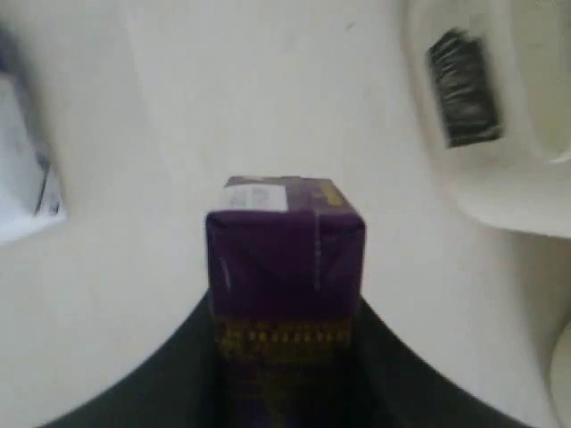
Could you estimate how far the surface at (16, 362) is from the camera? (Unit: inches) about 9.1 inches
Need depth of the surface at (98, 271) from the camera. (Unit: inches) about 9.3 inches
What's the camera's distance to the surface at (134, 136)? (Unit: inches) about 9.5 inches
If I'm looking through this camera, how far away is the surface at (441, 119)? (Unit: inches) about 9.1 inches
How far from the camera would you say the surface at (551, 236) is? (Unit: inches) about 10.1 inches
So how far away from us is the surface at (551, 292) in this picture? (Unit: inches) about 10.1 inches
